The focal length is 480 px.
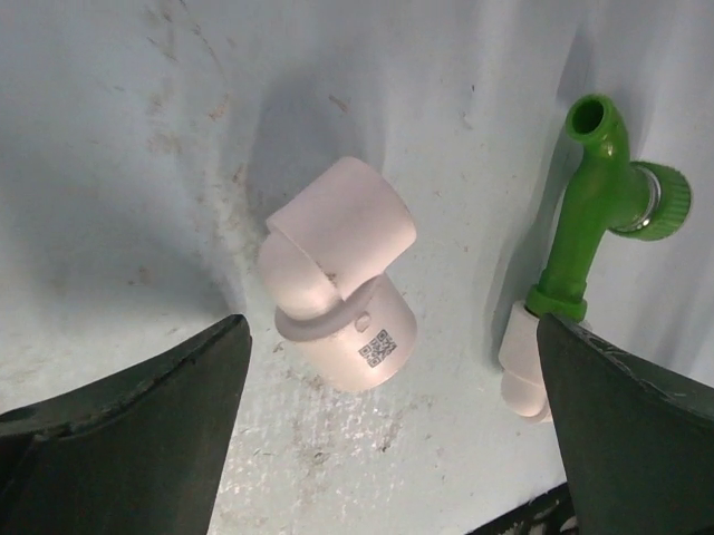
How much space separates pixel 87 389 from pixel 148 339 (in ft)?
0.17

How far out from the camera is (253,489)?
7.46 inches

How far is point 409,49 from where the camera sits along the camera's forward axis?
153mm

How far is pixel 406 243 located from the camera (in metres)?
0.14

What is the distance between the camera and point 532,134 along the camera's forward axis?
195 millimetres

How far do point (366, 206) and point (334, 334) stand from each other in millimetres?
37

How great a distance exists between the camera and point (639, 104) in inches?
8.84

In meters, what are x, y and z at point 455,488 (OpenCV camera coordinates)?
(0.057, 0.126, 0.268)

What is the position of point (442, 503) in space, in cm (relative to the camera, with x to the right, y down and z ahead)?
(4.9, 13.3, 26.6)

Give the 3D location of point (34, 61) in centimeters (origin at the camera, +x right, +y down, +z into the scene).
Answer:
(-6.9, -4.5, 11.0)

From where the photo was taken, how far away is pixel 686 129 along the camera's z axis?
25.6cm

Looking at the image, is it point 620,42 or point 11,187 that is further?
point 620,42

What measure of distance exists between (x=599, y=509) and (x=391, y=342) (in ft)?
0.23

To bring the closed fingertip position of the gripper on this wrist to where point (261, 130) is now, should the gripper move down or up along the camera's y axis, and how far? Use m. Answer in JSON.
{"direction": "up", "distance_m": 0.057}

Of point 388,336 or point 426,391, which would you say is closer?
point 388,336

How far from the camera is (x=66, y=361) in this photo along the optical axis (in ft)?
0.45

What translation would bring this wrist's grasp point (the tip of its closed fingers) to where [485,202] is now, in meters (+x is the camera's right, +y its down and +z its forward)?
(0.042, -0.045, 0.046)

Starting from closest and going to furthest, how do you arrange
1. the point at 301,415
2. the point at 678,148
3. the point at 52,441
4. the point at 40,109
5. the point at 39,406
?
the point at 52,441, the point at 39,406, the point at 40,109, the point at 301,415, the point at 678,148

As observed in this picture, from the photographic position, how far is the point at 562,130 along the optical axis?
203mm

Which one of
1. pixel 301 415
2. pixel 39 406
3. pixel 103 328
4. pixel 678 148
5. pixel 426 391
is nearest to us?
pixel 39 406

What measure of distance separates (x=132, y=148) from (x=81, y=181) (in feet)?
0.05

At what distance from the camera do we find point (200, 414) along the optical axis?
11.0cm

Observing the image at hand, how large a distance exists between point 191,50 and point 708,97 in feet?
0.92

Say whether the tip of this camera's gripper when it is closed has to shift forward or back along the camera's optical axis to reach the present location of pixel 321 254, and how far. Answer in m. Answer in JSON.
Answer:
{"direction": "back", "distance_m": 0.022}

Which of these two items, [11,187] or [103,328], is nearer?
[11,187]

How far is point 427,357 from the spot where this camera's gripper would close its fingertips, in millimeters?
71
